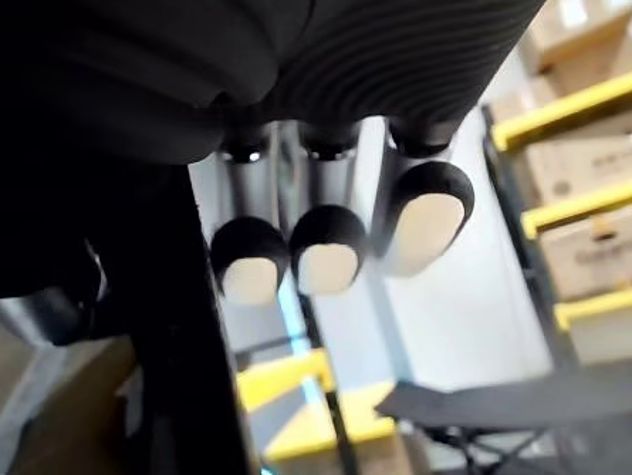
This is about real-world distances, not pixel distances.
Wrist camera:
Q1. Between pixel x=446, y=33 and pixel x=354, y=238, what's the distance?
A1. Straight line: 6 centimeters.

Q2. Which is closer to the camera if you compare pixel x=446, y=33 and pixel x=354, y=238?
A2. Pixel x=446, y=33 is the nearer one.

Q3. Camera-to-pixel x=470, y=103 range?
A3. Estimated at 10 centimeters.

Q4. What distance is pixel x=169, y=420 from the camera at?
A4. Close to 7 centimeters.

